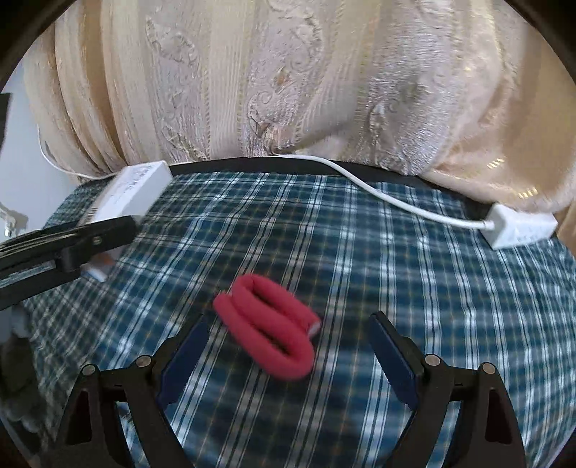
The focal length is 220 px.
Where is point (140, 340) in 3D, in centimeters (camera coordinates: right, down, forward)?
(-11.9, 7.0, 13.9)

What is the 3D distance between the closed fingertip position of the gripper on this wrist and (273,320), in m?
0.01

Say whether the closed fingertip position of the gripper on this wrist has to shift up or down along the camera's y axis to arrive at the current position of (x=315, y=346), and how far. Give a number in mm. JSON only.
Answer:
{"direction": "down", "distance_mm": 24}

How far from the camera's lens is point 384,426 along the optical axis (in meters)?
0.09

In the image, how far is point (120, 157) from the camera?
35.4 centimetres

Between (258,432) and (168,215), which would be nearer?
(258,432)

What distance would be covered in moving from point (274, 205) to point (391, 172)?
0.525 ft

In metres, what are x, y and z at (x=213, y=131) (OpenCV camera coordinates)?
(-0.117, -0.186, 0.290)

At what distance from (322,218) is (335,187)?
6.1 centimetres

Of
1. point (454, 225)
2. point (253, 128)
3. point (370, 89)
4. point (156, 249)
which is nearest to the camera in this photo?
point (370, 89)

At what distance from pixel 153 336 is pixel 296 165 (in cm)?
26.4

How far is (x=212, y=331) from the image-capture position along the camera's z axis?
0.15 metres

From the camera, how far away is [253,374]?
0.409 feet

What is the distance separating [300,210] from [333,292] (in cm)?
10.1

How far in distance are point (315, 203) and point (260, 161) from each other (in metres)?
0.13

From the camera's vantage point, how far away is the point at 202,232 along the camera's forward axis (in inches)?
8.49

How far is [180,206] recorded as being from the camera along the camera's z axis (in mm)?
253

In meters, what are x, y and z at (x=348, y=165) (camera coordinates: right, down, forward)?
(0.079, -0.119, 0.275)

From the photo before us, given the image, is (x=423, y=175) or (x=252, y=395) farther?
(x=423, y=175)

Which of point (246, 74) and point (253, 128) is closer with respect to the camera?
point (246, 74)

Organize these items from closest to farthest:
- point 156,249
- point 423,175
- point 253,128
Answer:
point 156,249
point 423,175
point 253,128

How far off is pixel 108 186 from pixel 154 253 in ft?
0.29

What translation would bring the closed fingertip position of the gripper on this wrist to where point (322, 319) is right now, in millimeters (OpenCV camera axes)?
(22, 9, 19)

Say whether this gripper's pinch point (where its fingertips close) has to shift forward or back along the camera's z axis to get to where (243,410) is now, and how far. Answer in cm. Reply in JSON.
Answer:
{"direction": "back", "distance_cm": 2.1}

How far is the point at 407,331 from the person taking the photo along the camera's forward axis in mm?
133

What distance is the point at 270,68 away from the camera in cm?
19.6

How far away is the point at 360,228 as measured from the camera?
8.02 inches
